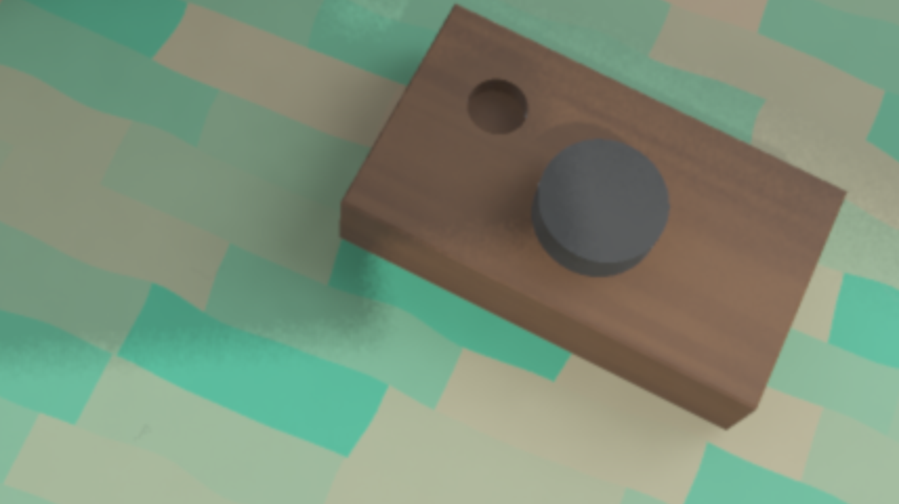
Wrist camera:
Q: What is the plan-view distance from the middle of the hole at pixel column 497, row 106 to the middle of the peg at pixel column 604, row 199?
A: 2.4 cm
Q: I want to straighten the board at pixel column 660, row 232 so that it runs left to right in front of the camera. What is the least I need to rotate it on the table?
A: 26°
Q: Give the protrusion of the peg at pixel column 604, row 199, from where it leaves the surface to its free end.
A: 0.7 cm
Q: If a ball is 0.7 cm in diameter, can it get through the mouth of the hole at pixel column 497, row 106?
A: yes
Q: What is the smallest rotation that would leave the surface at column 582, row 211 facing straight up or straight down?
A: 0°
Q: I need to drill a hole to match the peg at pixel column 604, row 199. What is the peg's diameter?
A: 2.1 cm
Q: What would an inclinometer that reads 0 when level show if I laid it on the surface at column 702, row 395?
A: 89°
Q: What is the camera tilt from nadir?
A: 20°
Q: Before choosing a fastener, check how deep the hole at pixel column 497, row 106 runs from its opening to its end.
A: 0.4 cm
